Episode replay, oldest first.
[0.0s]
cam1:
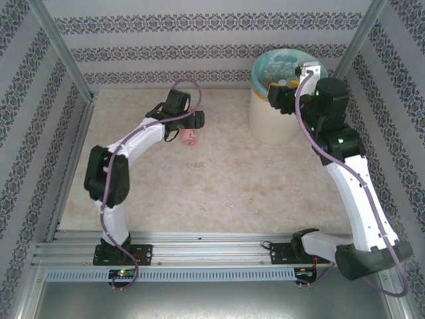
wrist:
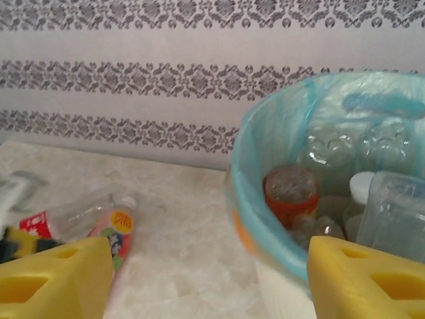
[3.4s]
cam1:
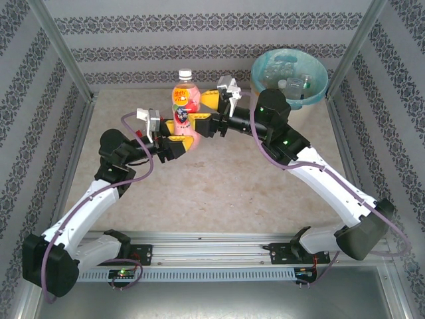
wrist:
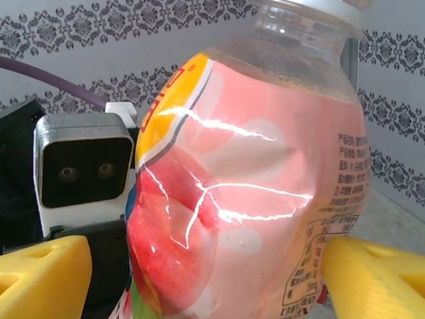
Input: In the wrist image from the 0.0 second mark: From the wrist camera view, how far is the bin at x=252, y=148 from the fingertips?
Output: roughly 23.4 centimeters
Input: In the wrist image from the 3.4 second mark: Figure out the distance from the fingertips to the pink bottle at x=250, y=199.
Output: roughly 3.0 centimeters
